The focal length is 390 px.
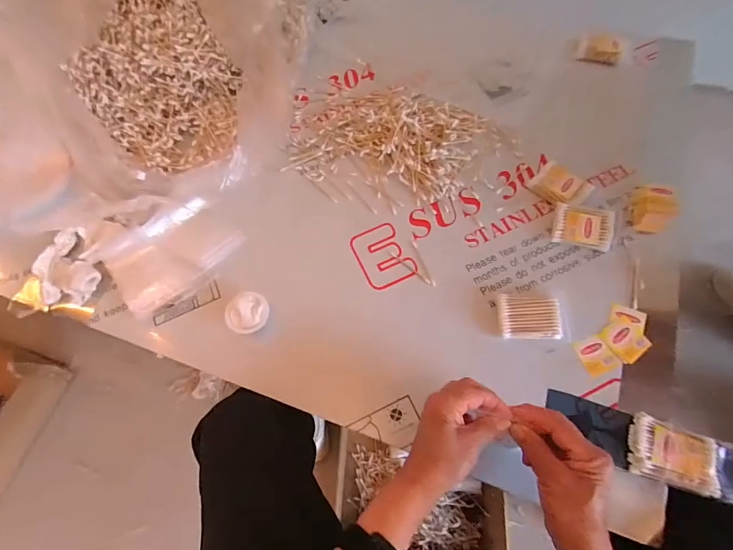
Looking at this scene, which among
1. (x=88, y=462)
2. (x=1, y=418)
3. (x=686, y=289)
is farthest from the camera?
(x=686, y=289)

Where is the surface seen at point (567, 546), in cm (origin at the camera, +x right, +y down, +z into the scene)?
(16.7, 22.5, 32.6)

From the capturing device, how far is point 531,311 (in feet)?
1.60

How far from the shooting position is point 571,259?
0.53 m

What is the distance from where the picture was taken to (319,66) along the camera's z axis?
698 mm

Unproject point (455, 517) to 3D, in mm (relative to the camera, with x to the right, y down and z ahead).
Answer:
(175, 478, 776)

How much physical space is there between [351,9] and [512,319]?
2.213 ft

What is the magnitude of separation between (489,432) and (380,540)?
0.14 m

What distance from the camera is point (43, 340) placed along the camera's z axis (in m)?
1.04

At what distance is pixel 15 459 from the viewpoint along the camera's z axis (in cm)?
86.2

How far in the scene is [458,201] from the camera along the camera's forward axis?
570mm

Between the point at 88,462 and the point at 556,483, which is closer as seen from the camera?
the point at 556,483

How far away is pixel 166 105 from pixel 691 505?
86.6cm

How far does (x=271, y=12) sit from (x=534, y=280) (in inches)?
22.24

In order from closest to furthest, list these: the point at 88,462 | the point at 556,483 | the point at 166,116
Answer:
the point at 556,483 → the point at 166,116 → the point at 88,462

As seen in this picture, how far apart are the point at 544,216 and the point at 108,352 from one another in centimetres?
106.0

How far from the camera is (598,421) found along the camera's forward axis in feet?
1.47

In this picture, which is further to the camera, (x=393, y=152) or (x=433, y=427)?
(x=393, y=152)

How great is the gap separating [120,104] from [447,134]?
523 mm

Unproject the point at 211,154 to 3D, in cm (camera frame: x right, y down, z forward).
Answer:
(-24.9, -19.3, 63.0)

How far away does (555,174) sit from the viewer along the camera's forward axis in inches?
22.22

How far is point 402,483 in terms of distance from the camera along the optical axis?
0.34m

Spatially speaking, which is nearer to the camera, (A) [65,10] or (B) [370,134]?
(B) [370,134]
